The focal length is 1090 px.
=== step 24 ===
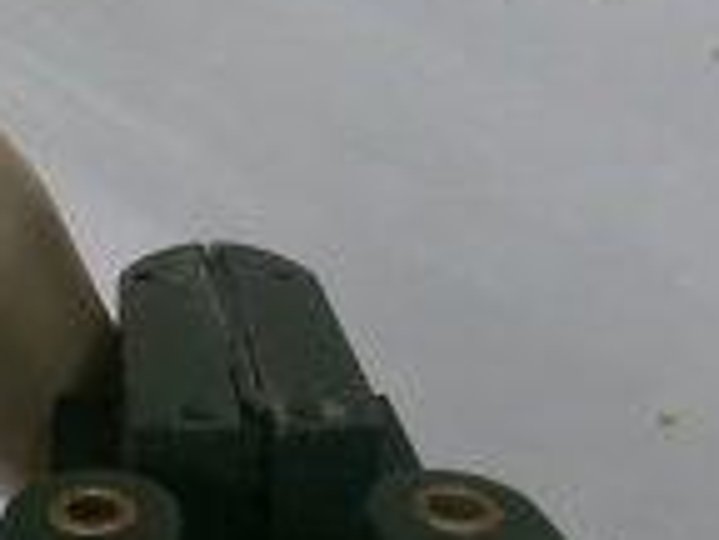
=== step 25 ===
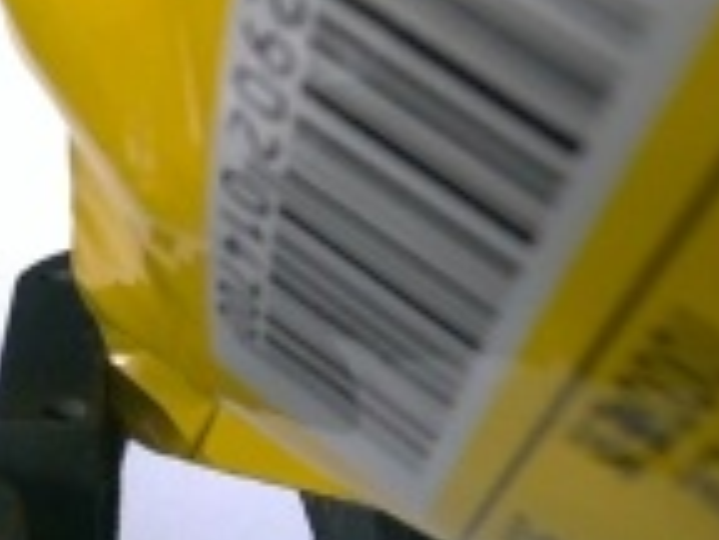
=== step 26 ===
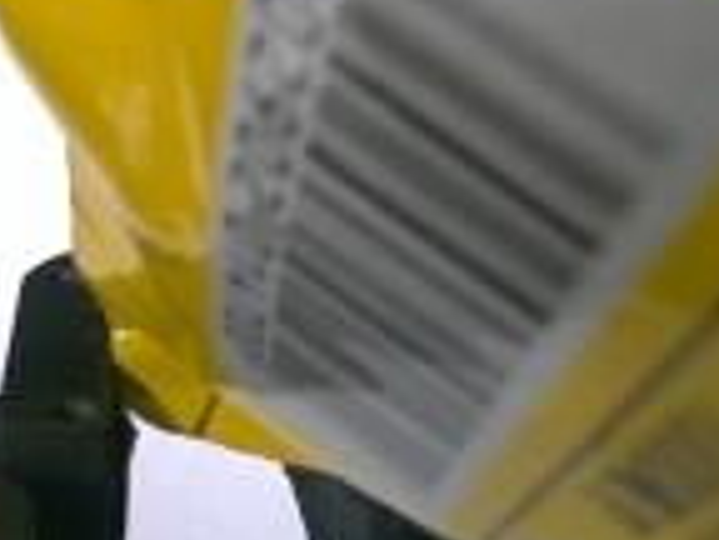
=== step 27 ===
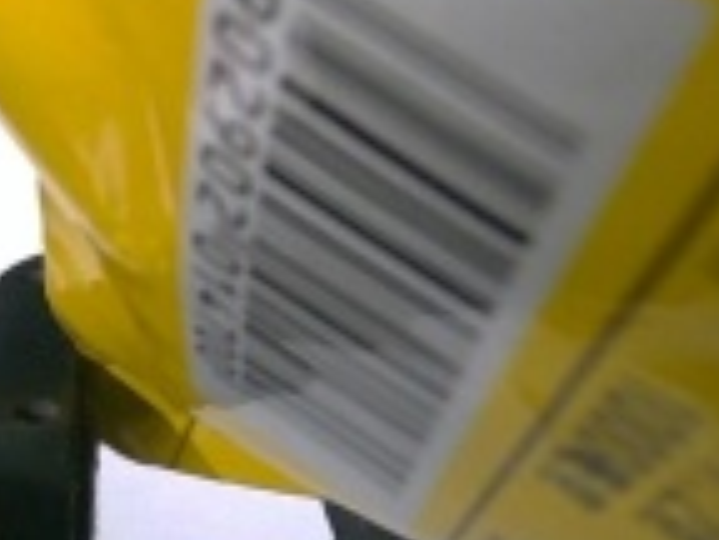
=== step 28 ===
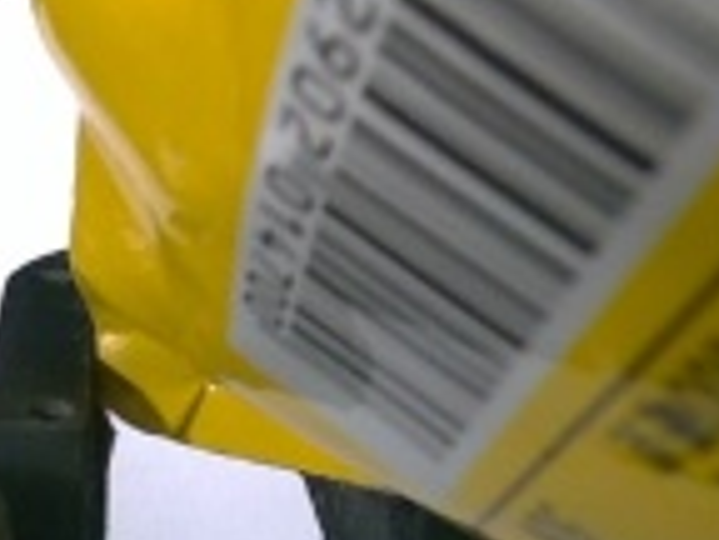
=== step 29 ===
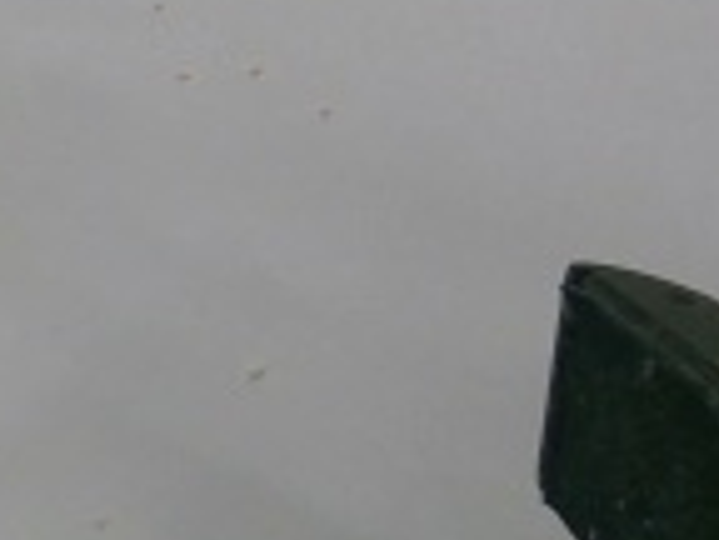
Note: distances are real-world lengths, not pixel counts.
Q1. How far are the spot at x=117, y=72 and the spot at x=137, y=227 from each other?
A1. 4.2 centimetres

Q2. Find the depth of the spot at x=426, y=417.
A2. 17.2 centimetres

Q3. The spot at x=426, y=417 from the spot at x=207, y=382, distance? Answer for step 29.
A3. 3.5 centimetres

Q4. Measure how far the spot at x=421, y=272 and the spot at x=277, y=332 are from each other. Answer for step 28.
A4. 1.7 centimetres

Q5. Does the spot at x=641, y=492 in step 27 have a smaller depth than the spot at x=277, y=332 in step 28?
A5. Yes

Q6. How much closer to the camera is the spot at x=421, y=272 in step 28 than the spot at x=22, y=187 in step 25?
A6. 25.2 centimetres

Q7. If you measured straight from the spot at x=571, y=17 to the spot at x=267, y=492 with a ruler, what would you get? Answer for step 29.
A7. 11.9 centimetres

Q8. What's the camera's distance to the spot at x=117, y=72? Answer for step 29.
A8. 21.9 centimetres

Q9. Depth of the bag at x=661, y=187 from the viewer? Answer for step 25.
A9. 5.8 centimetres

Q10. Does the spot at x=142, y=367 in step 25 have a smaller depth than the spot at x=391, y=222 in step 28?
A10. No

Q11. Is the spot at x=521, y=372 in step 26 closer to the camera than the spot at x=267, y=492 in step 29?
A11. Yes

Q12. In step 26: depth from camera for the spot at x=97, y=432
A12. 8.2 centimetres

